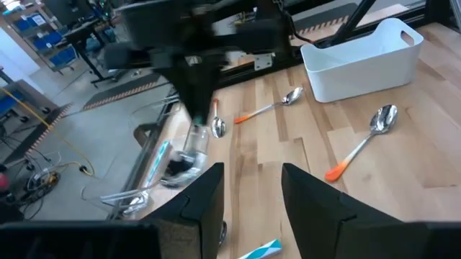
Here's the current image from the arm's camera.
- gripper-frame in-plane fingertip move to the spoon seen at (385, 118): right 9 inches / down 2 inches
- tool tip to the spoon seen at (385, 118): 14 inches
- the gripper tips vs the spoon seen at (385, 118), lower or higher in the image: lower
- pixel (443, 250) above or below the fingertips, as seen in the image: below
